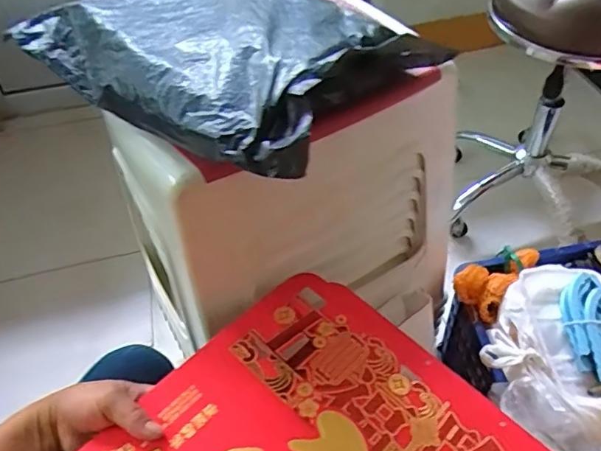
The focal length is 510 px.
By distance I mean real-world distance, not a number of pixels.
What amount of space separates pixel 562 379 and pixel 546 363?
26 millimetres

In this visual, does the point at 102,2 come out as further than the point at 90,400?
Yes

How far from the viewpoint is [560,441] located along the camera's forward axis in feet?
2.037

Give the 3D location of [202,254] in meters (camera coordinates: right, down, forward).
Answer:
(-0.099, 0.029, 0.515)

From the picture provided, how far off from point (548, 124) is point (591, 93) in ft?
1.967

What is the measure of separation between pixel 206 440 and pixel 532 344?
45.7 cm

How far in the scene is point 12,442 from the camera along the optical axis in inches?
17.15

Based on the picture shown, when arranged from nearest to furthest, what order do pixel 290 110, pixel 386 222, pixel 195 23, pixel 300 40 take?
pixel 290 110 → pixel 300 40 → pixel 195 23 → pixel 386 222

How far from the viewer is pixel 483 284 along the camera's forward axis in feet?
2.510

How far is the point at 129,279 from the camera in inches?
47.25

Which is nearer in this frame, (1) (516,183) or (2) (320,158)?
(2) (320,158)

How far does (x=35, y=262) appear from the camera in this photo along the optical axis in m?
1.242

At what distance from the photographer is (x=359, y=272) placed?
65.1cm

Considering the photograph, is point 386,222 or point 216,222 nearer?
point 216,222

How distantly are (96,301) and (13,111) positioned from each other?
77.9 centimetres

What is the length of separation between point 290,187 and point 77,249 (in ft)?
3.064

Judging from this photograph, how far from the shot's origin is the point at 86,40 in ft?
1.632

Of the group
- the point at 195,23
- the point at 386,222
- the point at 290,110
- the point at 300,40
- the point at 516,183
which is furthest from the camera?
the point at 516,183

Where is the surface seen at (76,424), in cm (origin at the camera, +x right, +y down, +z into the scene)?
(-19.5, 17.3, 45.0)

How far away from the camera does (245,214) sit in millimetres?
486

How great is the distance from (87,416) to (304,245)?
26.1 cm

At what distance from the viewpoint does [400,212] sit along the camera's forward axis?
616mm

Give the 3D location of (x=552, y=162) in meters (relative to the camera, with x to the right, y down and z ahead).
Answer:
(0.579, -0.145, 1.150)
